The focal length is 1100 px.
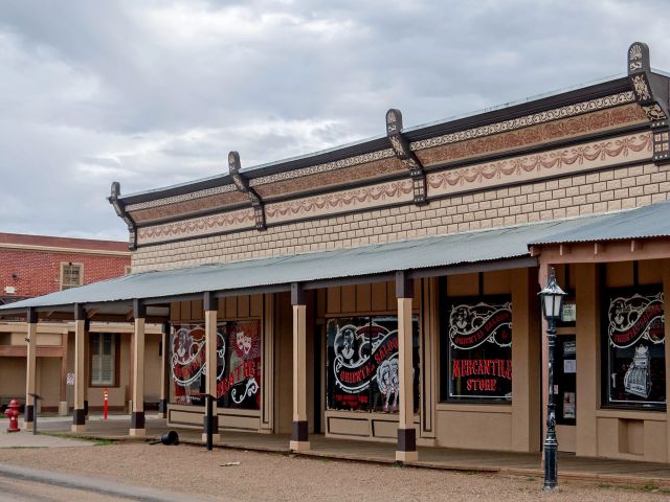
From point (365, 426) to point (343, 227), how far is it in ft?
13.8

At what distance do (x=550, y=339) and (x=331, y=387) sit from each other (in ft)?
33.4

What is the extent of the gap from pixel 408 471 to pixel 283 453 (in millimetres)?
3673

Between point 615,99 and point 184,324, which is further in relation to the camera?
point 184,324

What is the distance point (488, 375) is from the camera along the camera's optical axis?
19.9 metres

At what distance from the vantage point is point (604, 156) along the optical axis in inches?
711

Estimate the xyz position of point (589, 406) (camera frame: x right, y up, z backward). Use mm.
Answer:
(4118, -2512, -17802)

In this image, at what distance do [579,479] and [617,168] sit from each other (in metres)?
5.59

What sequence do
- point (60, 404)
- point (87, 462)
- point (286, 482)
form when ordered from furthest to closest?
point (60, 404) → point (87, 462) → point (286, 482)

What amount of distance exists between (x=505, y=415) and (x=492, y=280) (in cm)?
245

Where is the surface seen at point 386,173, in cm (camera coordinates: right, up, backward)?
(105, 158, -2232)

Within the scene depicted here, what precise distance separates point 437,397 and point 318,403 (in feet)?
15.7

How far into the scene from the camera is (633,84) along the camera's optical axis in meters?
17.0

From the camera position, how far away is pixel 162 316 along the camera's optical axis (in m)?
30.1

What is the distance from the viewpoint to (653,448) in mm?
16730

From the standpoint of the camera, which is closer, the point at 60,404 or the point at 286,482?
the point at 286,482

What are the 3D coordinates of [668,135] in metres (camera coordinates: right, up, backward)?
(5.13, 1.78, -16.97)

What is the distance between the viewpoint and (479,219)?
20242 millimetres

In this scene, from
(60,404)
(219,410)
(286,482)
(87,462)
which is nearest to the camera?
(286,482)

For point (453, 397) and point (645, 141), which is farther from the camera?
point (453, 397)

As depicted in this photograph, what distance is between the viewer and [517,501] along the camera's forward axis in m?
12.9

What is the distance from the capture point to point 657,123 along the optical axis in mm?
17122

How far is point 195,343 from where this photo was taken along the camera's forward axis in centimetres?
2739
